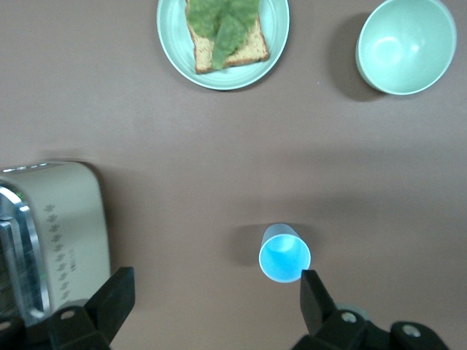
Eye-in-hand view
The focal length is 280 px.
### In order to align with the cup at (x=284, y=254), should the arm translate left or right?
right

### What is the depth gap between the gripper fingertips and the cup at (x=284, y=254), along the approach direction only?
32.6 cm

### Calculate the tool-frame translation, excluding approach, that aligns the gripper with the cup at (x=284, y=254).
9.6 cm right, then 10.2 cm down

